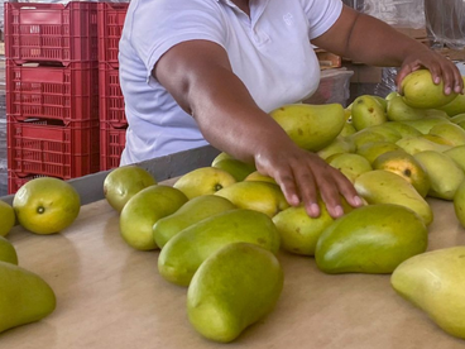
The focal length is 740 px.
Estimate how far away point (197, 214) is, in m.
1.174
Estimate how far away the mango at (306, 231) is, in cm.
119.6
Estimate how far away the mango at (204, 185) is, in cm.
141.3
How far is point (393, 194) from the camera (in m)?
1.303
